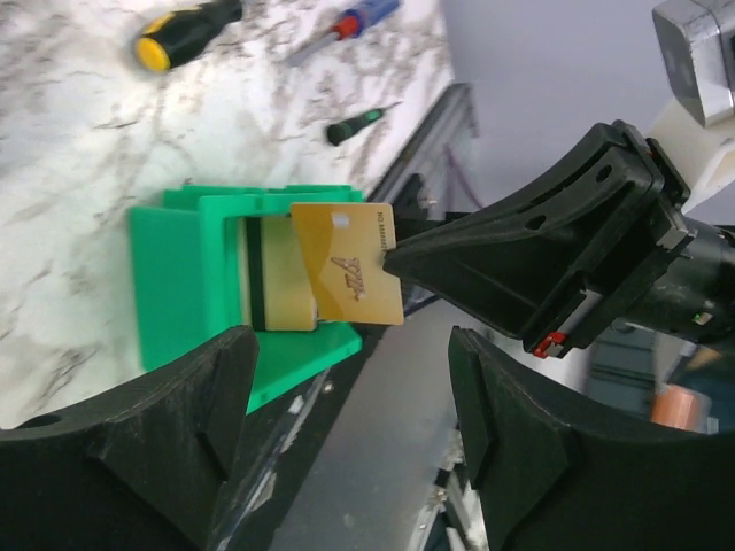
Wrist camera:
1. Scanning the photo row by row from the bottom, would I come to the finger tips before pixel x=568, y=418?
No.
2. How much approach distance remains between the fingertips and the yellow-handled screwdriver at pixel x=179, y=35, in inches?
Approx. 7.0 in.
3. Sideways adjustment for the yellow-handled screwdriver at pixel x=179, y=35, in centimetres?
About 9.8 cm to the left.
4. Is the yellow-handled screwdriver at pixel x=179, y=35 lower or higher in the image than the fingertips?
The yellow-handled screwdriver at pixel x=179, y=35 is higher in the image.
